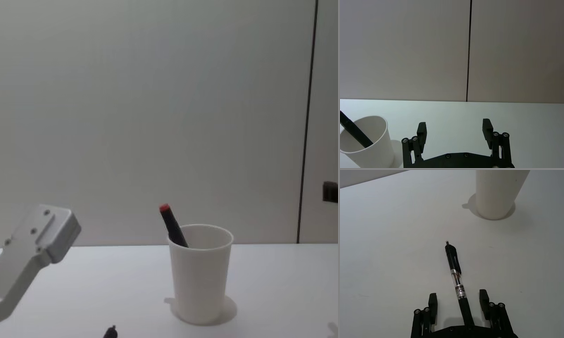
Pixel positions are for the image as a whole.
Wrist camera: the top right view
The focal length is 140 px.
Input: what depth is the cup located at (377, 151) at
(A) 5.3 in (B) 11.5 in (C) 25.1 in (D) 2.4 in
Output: (B)
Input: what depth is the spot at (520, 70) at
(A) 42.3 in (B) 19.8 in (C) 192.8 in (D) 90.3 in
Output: (B)
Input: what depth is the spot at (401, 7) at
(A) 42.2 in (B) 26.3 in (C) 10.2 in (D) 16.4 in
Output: (D)
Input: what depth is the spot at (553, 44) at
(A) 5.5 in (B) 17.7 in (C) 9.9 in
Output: (B)
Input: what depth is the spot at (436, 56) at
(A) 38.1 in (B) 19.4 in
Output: (B)
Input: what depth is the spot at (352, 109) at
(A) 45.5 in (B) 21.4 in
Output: (B)
